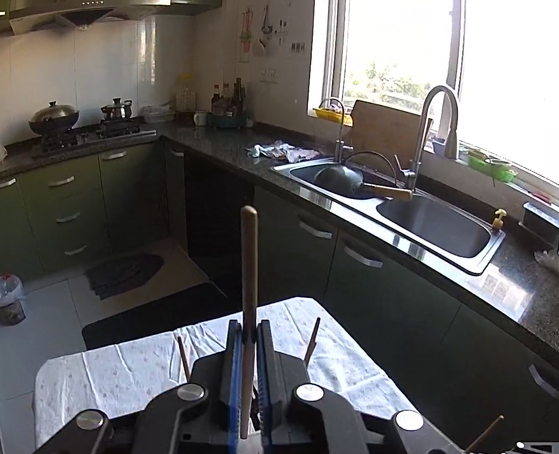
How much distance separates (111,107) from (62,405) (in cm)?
175.8

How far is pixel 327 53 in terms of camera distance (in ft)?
4.95

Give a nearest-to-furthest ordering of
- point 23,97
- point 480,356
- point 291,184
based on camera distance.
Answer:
point 480,356 → point 291,184 → point 23,97

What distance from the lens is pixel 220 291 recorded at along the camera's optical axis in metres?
1.68

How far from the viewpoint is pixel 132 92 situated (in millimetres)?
1952

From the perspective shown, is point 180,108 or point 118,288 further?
point 180,108

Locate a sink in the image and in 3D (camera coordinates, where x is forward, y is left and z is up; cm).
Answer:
[432,224], at (107.2, -55.8, 1.9)

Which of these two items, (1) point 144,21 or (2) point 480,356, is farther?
(1) point 144,21

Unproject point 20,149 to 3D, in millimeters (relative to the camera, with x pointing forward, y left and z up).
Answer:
(1430, 1538, 512)

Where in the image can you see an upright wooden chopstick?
(249, 270)

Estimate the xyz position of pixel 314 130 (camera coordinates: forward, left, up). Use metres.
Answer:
(1.613, -0.185, 0.502)

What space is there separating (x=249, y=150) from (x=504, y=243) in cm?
109.4

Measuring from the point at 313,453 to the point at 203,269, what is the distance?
177.7 centimetres

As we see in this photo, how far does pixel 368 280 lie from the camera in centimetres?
85.2

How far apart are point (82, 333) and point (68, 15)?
176.9 centimetres

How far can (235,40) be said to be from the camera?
5.971ft

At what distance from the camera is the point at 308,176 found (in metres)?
1.21

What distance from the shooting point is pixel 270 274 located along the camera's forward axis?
1.24 metres

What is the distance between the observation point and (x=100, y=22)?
1.56 metres
